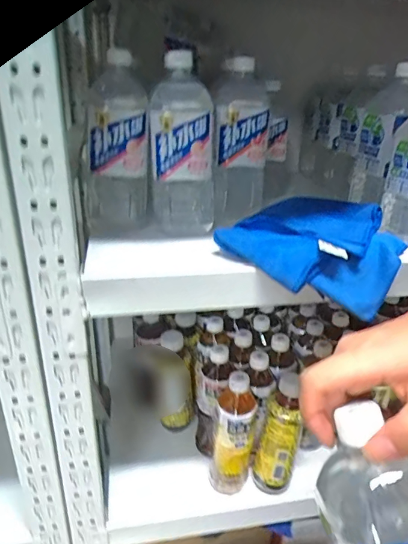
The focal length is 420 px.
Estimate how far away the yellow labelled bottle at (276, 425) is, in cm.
67.4
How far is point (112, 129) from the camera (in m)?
0.525
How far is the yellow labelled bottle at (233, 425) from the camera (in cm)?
67.1
